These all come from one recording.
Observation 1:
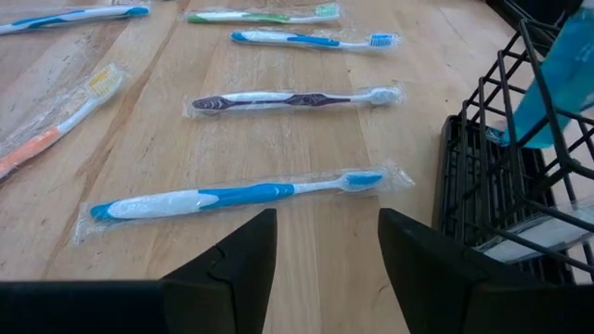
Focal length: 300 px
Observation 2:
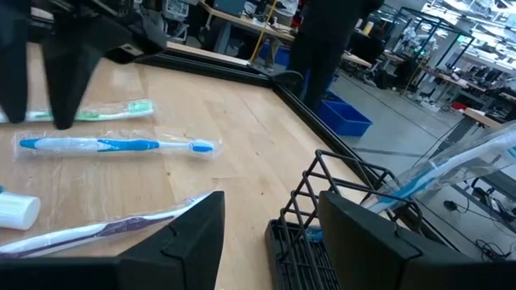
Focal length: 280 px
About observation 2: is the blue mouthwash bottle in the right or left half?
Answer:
left
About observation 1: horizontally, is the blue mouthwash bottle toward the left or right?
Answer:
right
